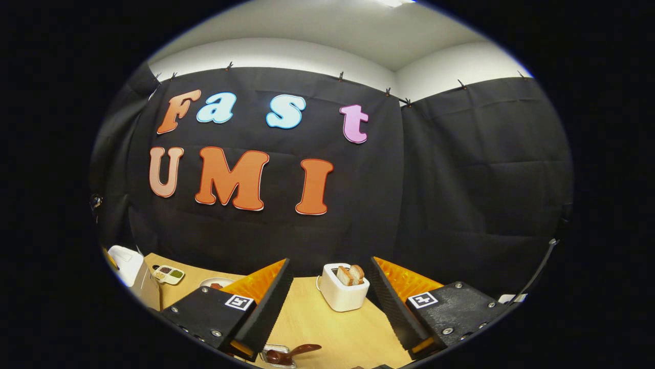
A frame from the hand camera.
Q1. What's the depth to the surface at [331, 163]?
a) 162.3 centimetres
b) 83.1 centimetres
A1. b

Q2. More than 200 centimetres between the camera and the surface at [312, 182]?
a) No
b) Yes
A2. a

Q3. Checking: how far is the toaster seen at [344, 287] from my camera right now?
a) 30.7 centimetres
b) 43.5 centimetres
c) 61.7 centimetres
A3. b

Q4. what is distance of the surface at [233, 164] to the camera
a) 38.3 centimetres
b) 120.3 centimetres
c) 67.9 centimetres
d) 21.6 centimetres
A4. c

